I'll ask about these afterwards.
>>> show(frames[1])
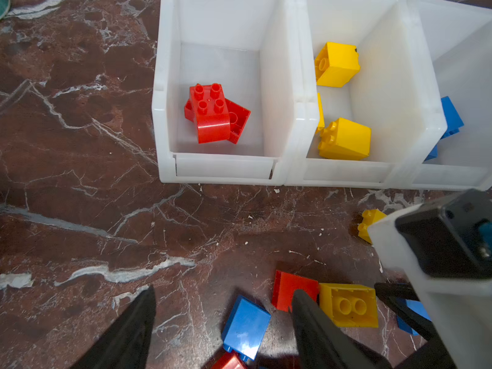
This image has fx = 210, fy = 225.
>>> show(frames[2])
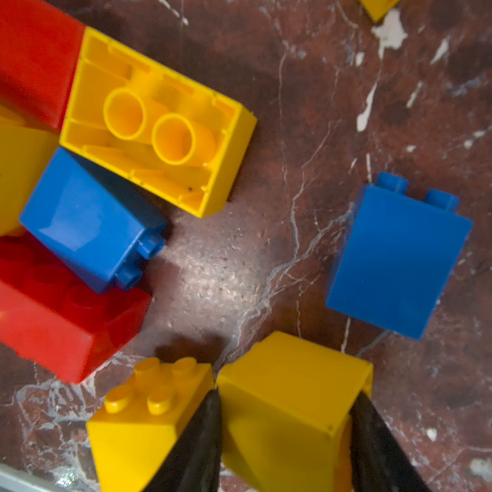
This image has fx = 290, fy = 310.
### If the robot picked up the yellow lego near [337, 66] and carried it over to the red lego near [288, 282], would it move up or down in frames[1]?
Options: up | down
down

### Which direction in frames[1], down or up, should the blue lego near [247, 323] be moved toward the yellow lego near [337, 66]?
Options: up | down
up

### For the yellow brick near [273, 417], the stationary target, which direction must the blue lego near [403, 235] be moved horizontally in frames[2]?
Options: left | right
left

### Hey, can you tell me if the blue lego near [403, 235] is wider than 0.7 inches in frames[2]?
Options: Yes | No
Yes

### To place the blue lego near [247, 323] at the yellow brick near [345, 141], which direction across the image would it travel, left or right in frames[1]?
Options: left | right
right

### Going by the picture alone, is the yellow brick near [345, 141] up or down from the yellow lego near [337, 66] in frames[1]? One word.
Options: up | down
down

